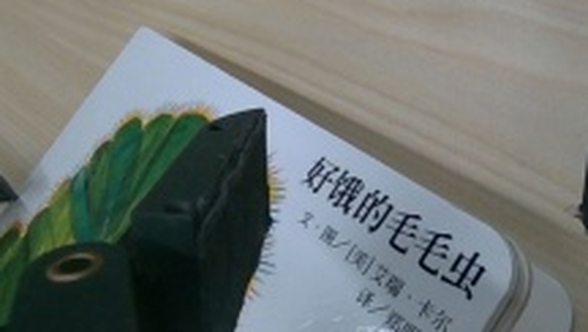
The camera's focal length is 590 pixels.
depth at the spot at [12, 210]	23.9 centimetres
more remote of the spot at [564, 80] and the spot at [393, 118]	the spot at [393, 118]
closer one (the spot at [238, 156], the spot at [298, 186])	the spot at [238, 156]
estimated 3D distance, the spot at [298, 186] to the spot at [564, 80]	7.9 centimetres
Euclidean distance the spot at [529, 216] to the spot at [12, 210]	18.8 centimetres
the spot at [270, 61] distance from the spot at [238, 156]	13.3 centimetres
